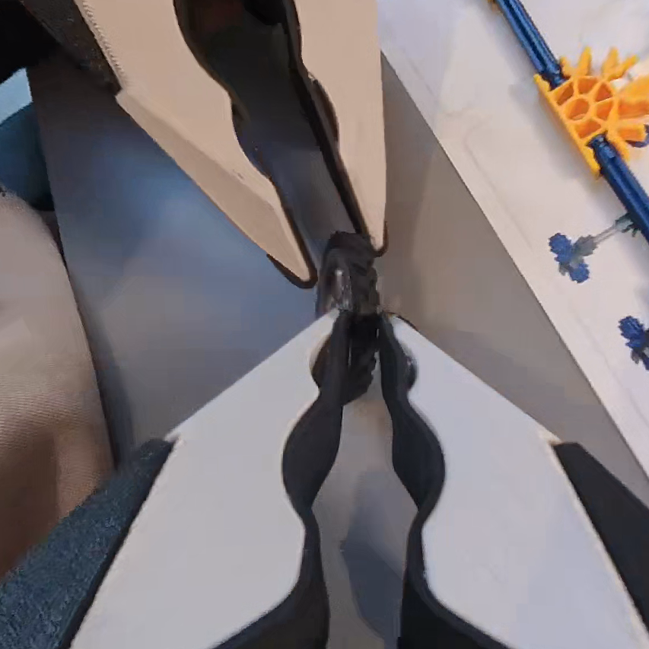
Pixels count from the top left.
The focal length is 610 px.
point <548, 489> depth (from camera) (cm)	8.2
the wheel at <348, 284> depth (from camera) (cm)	15.3
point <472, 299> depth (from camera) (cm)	17.4
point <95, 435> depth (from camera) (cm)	21.0
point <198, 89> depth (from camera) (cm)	15.7
